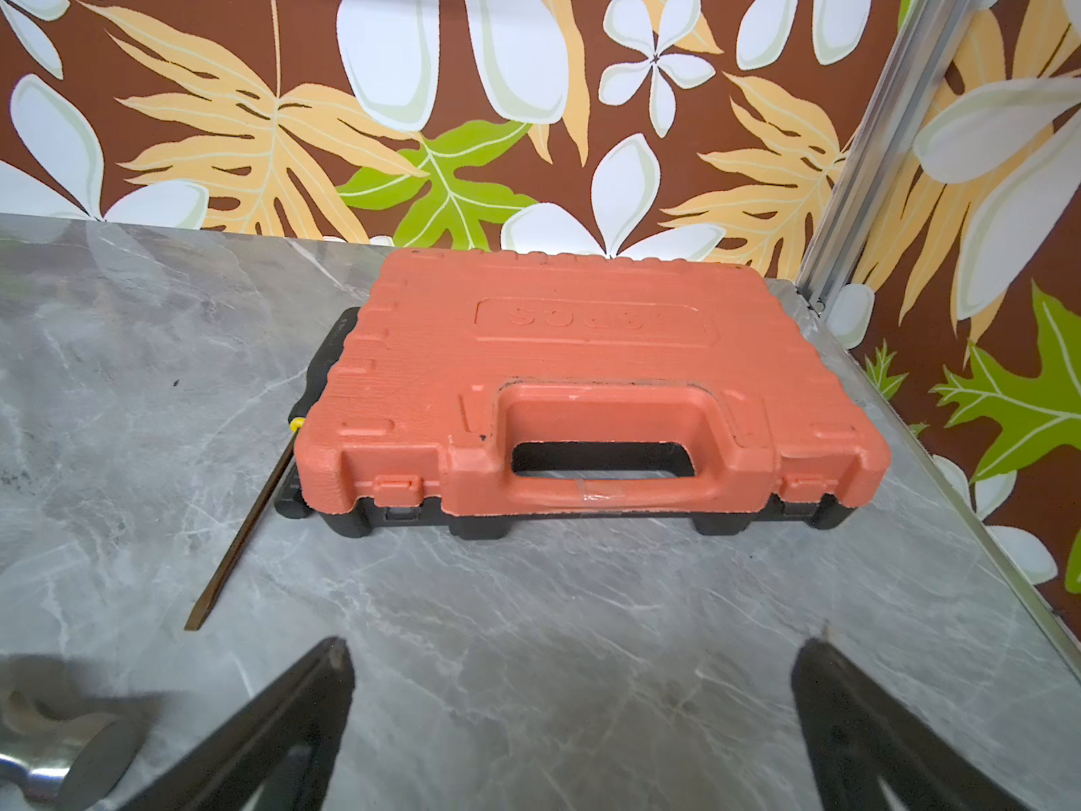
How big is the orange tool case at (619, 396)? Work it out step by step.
Physical size ≈ 25.7 cm
Edge pixels: (324, 391), (850, 400)
Size in the image = sqrt((850 - 324)^2 + (400 - 391)^2) = 526 px
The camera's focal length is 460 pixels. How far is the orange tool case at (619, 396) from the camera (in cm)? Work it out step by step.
Depth = focal length * physical size / size in the image = 460 * 25.7 / 526 = 22.5 cm
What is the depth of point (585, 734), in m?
0.169
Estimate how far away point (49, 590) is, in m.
0.189
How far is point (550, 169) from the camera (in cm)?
43.0
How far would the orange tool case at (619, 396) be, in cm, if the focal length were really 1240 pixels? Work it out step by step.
Depth = focal length * physical size / size in the image = 1240 * 25.7 / 526 = 60.6 cm
